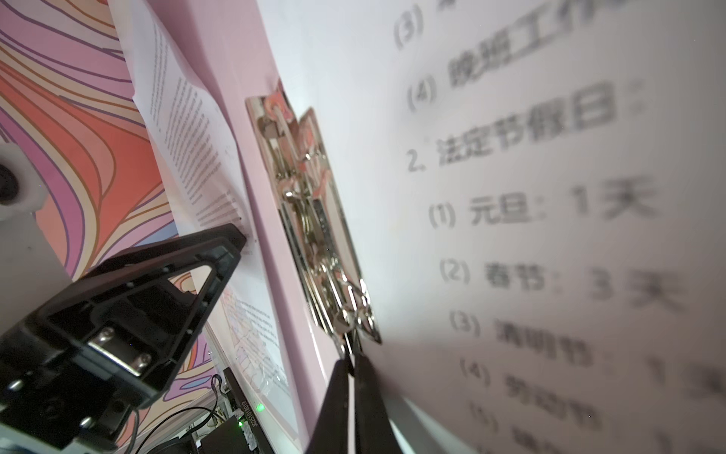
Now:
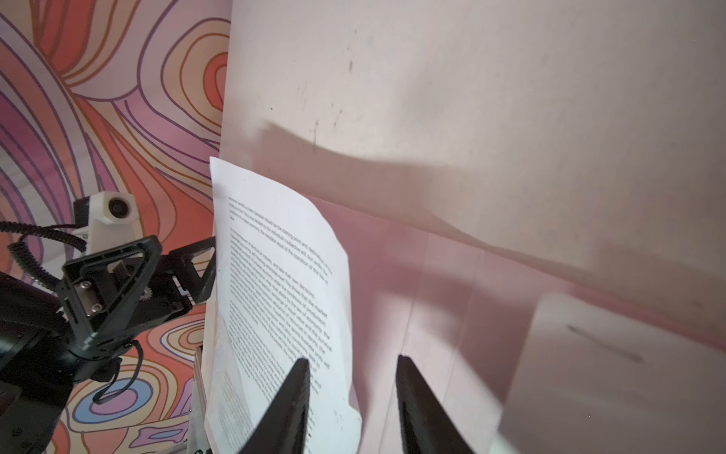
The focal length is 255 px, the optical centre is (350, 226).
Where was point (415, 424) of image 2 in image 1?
on the gripper
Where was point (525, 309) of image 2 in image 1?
out of view
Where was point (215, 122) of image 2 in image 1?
[107, 22]
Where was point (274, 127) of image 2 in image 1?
out of view
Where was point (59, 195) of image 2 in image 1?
out of view
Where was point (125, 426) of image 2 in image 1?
hidden
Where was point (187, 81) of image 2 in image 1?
out of view
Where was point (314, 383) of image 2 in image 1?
[228, 161]
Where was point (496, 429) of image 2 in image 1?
out of view
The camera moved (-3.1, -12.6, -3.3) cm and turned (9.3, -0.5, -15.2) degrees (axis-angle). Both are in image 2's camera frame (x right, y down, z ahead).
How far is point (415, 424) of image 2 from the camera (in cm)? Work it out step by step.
In image 1: it moves with the camera, so can't triangulate
Estimated depth ~ 6.9 cm
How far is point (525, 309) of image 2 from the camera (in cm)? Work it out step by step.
In image 1: out of view, so can't triangulate
Estimated depth ~ 8.3 cm
